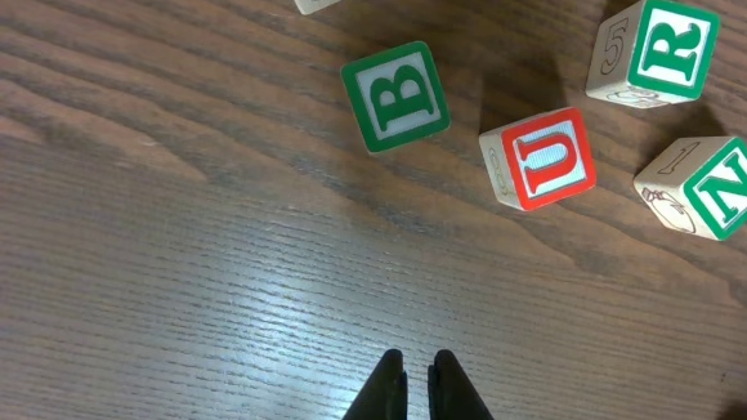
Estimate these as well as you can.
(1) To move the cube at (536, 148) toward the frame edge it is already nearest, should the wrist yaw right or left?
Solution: Left
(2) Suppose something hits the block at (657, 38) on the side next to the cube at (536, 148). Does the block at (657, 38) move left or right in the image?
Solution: Right
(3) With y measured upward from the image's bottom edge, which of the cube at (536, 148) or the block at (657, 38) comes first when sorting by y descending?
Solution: The block
